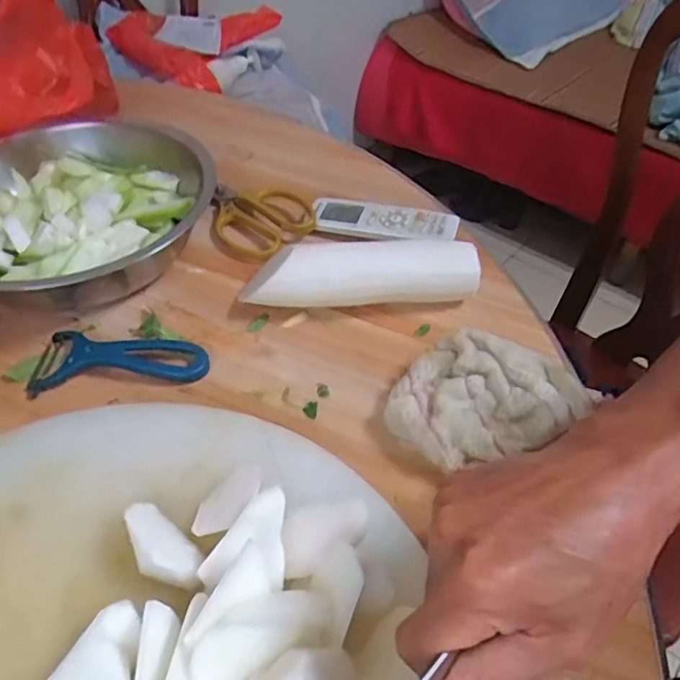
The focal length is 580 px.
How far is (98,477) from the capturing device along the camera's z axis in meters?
0.382

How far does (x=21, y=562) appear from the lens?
0.349 metres

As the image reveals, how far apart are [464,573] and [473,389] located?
0.218 metres

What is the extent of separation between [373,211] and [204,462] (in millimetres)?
336

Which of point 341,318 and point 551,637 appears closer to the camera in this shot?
point 551,637

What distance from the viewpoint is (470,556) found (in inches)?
8.91

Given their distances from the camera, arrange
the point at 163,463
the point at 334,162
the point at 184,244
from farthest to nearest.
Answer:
the point at 334,162 > the point at 184,244 > the point at 163,463

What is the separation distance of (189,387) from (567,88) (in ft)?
4.309

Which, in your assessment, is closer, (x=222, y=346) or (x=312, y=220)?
(x=222, y=346)

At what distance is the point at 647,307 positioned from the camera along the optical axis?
0.854 metres

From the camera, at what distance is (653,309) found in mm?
851

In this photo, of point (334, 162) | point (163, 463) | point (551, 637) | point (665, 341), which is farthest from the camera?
point (665, 341)

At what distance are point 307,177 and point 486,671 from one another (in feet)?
1.862

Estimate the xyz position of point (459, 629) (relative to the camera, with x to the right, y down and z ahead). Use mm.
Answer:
(46, 113, 223)

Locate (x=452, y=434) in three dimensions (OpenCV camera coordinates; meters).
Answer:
(0.080, 0.068, 0.410)

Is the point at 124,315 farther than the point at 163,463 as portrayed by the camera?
Yes

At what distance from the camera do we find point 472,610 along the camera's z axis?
222 millimetres

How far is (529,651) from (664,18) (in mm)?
693

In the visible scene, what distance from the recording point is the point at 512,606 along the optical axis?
220 mm

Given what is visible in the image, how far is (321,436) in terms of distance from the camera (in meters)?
0.444

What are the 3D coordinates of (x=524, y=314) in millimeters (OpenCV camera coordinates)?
(171, -24, 534)

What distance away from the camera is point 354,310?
53.0cm

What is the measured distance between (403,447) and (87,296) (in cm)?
31.2
